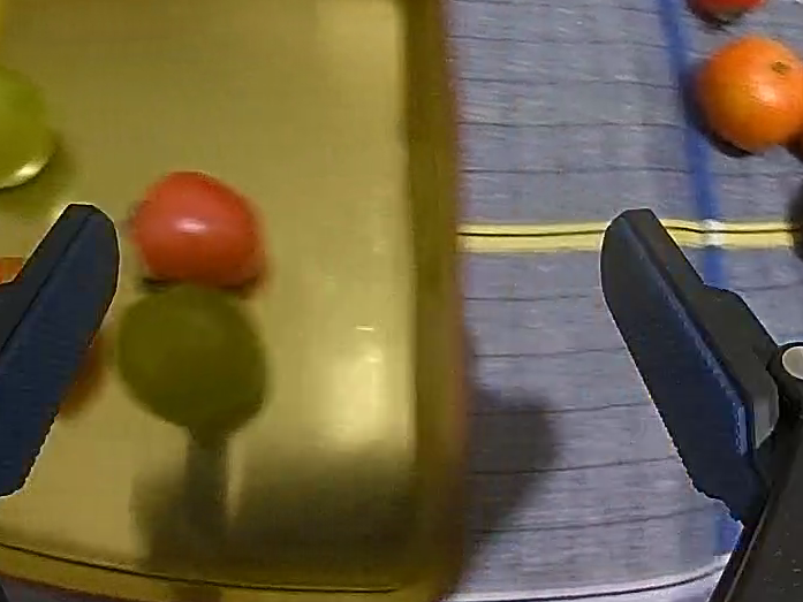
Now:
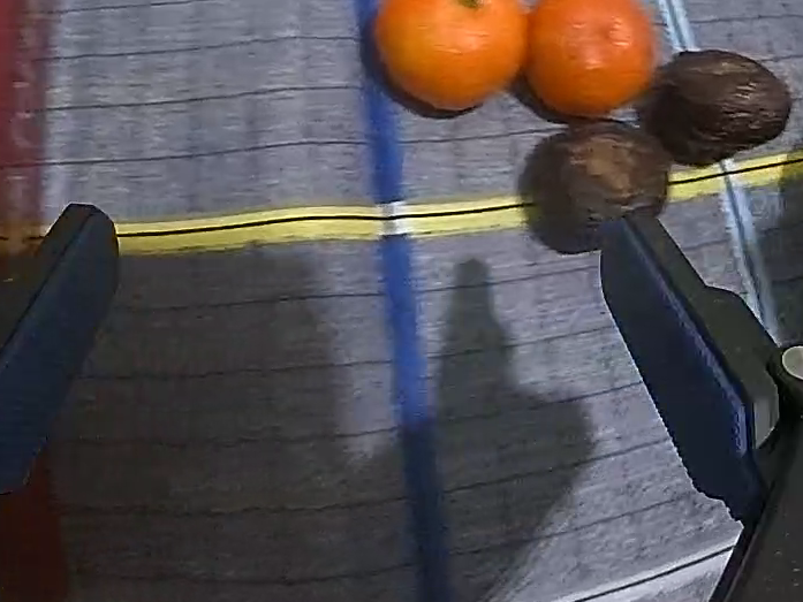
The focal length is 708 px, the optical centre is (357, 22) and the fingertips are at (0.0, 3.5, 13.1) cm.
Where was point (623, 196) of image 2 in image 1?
out of view
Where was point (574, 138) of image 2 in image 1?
out of view
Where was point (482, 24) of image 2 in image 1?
[786, 86]
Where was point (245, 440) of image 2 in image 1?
[611, 405]
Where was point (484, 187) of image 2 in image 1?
[767, 213]
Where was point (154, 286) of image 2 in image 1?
[535, 278]
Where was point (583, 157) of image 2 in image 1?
out of view
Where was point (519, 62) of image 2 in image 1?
out of view
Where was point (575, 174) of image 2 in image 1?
out of view
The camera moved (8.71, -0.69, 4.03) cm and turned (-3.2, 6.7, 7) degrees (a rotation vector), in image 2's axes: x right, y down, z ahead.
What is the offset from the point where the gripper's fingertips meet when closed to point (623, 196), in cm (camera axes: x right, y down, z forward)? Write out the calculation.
Match in image 1: out of view, so can't triangulate
Depth ~ 16.1 cm
Right of the camera ~ 6.5 cm
Down from the camera ~ 4.3 cm
From the fingertips = (right, down, depth) - fingertips = (6.5, 4.3, 16.1) - (0.0, 3.5, 13.1) = (6.5, 0.8, 3.0) cm
Is that point where the fingertips would close? no
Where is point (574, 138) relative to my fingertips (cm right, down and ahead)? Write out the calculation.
Match in image 1: out of view, so can't triangulate
Depth ~ 17.4 cm
Right of the camera ~ 5.6 cm
Down from the camera ~ 3.0 cm
From the fingertips = (right, down, depth) - fingertips = (5.6, 3.0, 17.4) - (0.0, 3.5, 13.1) = (5.6, -0.5, 4.3) cm
Is that point where the fingertips would close? no
